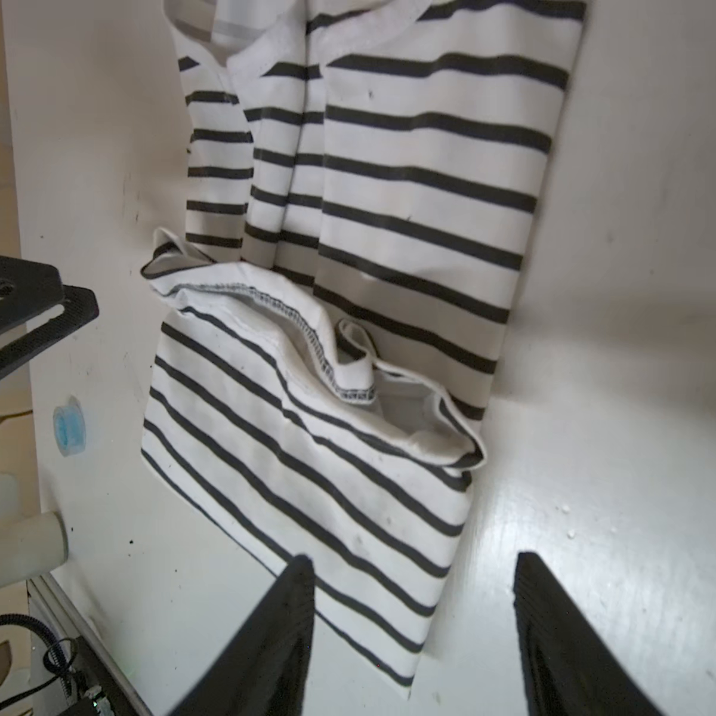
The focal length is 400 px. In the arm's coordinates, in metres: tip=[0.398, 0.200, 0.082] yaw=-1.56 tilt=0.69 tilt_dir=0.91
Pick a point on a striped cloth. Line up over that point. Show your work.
Striped cloth: pixel (373, 120)
Where the gripper would land: (512, 475)
Error right in the picture ≈ -0.055 m
Error up in the picture ≈ 0.135 m
Picture right, in the arm's axes = (cos(yaw), sin(yaw)) = (cos(-1.56), sin(-1.56)) = (0.011, -1.000)
Picture up, in the arm's axes = (-sin(yaw), cos(yaw)) = (1.000, 0.011)
Move = error right × picture right + error up × picture up = -0.055 × (0.011, -1.000) + 0.135 × (1.000, 0.011) = (0.134, 0.056) m
Goal = tip + move = (0.398, 0.200) + (0.134, 0.056) = (0.532, 0.256) m
Distance to move = √(0.134² + 0.056²) = 0.145 m
Lined up already (within 0.02 m)? 0.145 ≥ 0.02, so no
